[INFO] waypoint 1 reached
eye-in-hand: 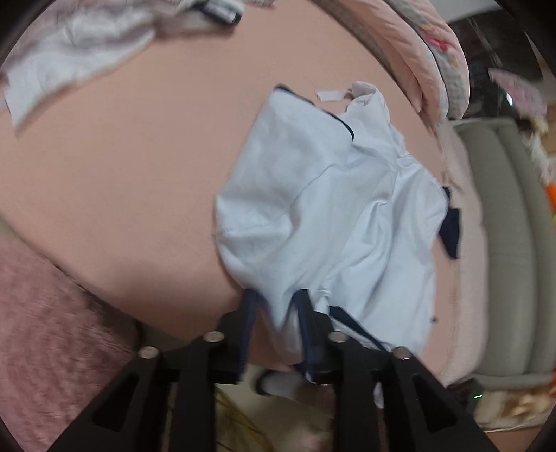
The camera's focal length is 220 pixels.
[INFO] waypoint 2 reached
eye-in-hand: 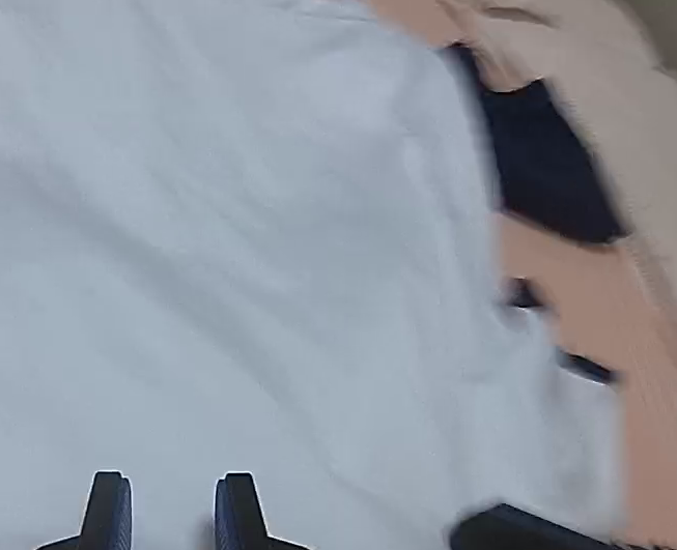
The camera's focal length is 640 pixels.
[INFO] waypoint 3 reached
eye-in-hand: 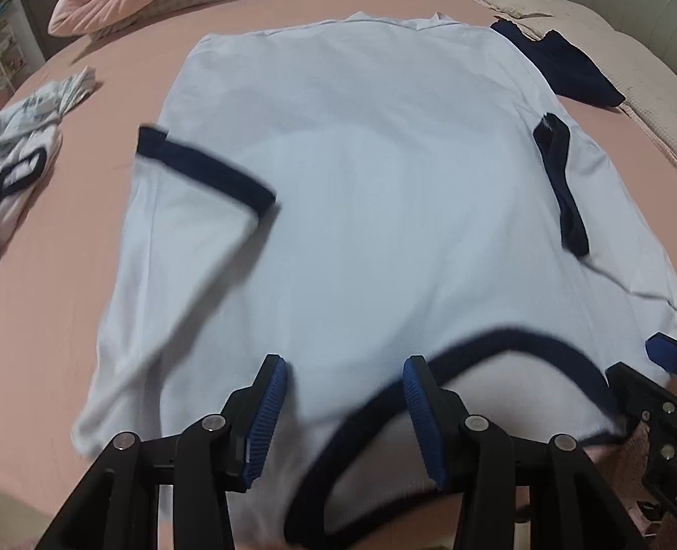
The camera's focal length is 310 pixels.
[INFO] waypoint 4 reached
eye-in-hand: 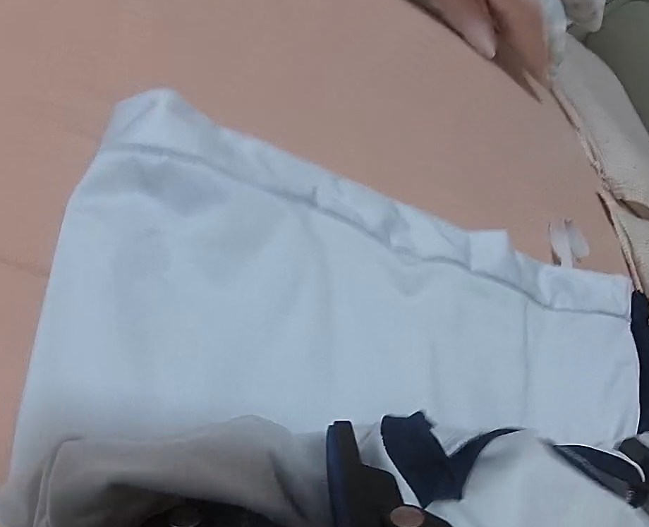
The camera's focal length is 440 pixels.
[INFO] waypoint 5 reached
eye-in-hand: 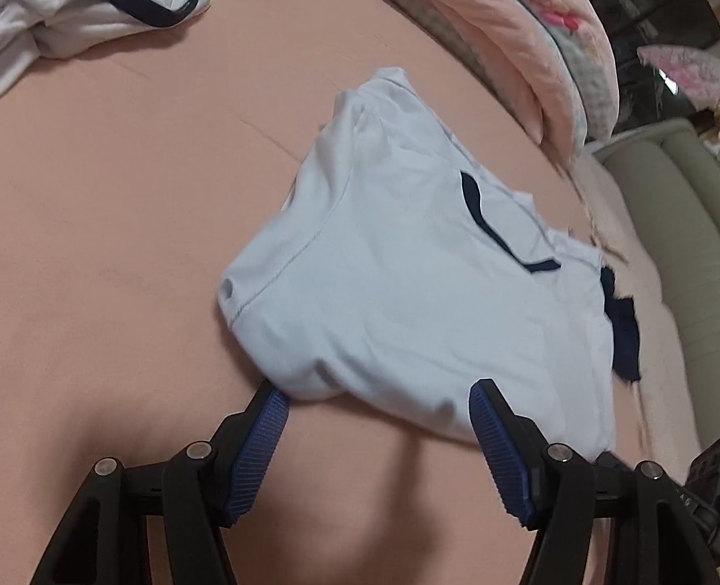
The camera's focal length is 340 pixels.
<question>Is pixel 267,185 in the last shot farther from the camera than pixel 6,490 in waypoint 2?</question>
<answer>yes</answer>
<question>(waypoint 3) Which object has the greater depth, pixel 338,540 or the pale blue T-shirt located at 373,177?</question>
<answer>the pale blue T-shirt located at 373,177</answer>
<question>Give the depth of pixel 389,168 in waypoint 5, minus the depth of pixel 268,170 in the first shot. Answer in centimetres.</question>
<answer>6.9 centimeters</answer>
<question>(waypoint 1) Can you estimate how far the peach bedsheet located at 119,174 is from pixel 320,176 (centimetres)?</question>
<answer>14.1 centimeters</answer>
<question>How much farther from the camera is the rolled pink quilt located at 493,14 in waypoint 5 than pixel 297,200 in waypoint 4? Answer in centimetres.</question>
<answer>24.7 centimeters</answer>
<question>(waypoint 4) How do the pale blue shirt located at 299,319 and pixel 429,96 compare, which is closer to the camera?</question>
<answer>the pale blue shirt located at 299,319</answer>
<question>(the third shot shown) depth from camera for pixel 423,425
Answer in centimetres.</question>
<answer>8.2 centimeters</answer>
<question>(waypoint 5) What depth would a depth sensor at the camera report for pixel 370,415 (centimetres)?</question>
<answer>15.8 centimeters</answer>
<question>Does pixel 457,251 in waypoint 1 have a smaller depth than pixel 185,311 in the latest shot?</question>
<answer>no</answer>
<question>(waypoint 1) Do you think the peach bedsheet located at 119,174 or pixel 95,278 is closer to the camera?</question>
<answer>pixel 95,278</answer>
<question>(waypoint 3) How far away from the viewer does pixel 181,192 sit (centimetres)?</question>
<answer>13.6 centimeters</answer>
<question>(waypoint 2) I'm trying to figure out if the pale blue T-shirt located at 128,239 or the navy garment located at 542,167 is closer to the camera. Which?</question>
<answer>the pale blue T-shirt</answer>
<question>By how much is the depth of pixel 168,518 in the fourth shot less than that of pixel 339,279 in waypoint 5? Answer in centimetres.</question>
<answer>8.1 centimeters</answer>
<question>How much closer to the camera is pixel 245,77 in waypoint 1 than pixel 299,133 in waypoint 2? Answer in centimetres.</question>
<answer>5.8 centimeters</answer>
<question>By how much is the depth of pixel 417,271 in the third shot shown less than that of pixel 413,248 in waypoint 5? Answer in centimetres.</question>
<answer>5.8 centimeters</answer>
